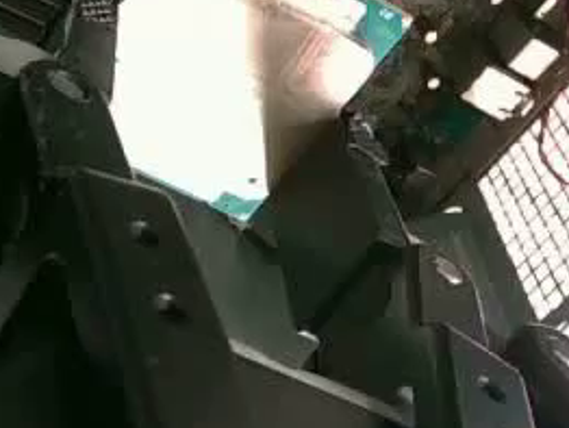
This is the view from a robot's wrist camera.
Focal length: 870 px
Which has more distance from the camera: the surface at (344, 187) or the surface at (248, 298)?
The surface at (248, 298).
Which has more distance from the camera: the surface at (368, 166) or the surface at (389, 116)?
The surface at (389, 116).
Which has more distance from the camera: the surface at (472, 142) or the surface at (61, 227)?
The surface at (472, 142).
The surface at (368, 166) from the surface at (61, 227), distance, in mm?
68 mm.
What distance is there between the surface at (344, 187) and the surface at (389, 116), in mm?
247 mm.
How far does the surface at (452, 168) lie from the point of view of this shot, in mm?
374 mm.
